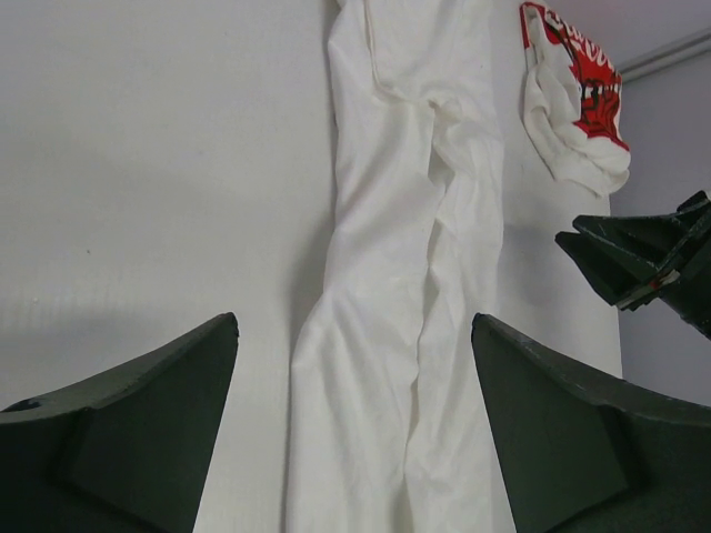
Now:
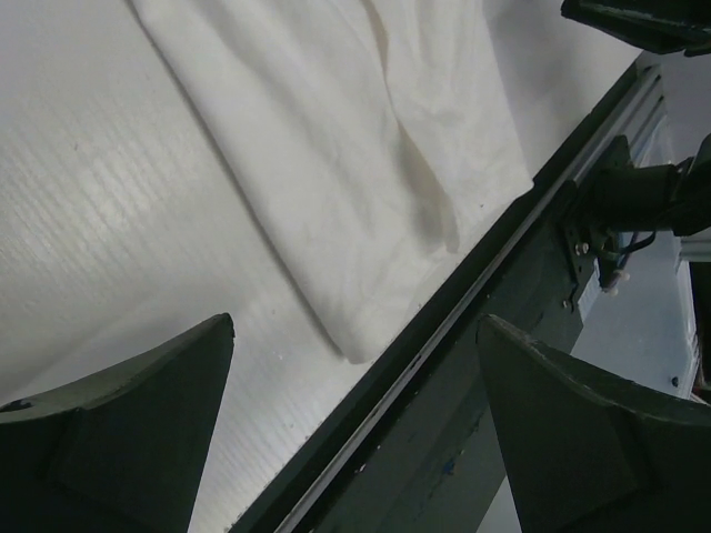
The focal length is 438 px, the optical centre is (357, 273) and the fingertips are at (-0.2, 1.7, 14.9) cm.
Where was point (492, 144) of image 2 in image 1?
[468, 520]
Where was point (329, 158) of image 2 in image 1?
[348, 482]
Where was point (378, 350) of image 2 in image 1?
out of view
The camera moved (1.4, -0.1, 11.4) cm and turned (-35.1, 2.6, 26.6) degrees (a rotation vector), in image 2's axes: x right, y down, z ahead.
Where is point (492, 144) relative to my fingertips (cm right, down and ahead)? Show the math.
In image 1: (468, 520)
Lens distortion: small, but the parallax is too slight for a reliable depth
Depth ~ 30.1 cm
Right of the camera = (x - centre x) * depth / focal length = (492 - 357) * 30.1 / 438 = 9.3 cm
Down from the camera = (y - centre y) * depth / focal length = (144 - 273) * 30.1 / 438 = -8.9 cm
Offset = (right, down, depth) - fingertips = (9.3, -8.9, 30.1) - (-0.2, 1.7, 14.9) = (9.5, -10.6, 15.2) cm
Between the fingers? no
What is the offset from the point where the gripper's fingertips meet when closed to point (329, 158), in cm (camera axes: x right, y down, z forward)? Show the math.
In image 1: (348, 482)
Lens distortion: small, but the parallax is too slight for a reliable depth
Depth ~ 20.2 cm
Right of the camera = (x - centre x) * depth / focal length = (329 - 357) * 20.2 / 438 = -1.3 cm
Down from the camera = (y - centre y) * depth / focal length = (158 - 273) * 20.2 / 438 = -5.3 cm
Offset = (right, down, depth) - fingertips = (-1.3, -5.3, 20.2) - (-0.2, 1.7, 14.9) = (-1.1, -7.0, 5.3) cm
Between the fingers? no
